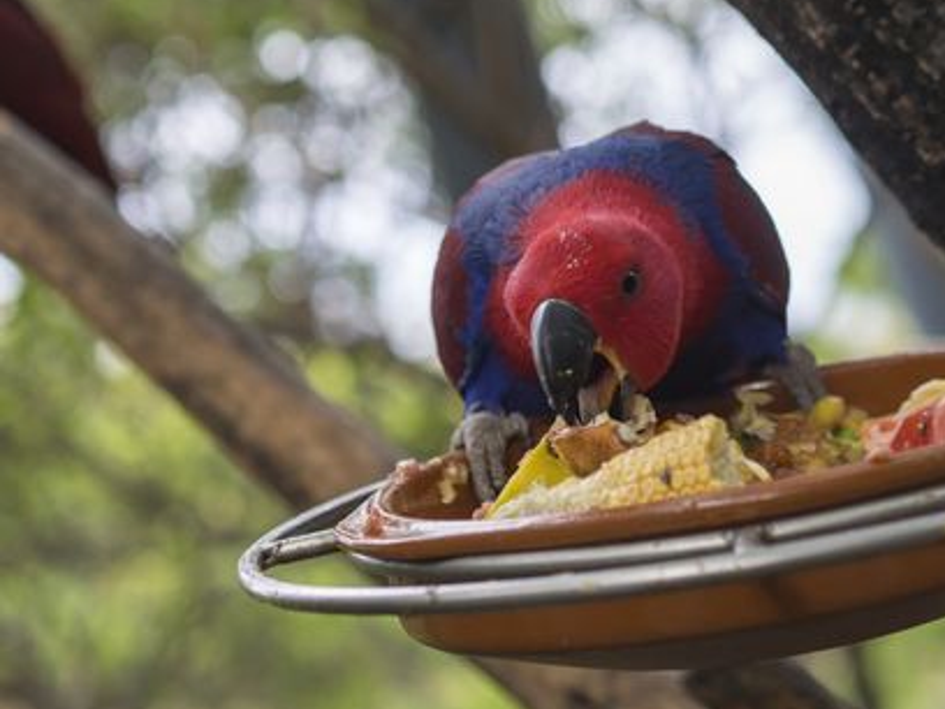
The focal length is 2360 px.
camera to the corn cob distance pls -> Depth: 62.2 cm.
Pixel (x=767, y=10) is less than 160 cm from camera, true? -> Yes
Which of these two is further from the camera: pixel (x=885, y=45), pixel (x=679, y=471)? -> Pixel (x=885, y=45) is the more distant one.
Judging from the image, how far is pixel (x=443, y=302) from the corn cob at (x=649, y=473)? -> I get 25.7 cm.
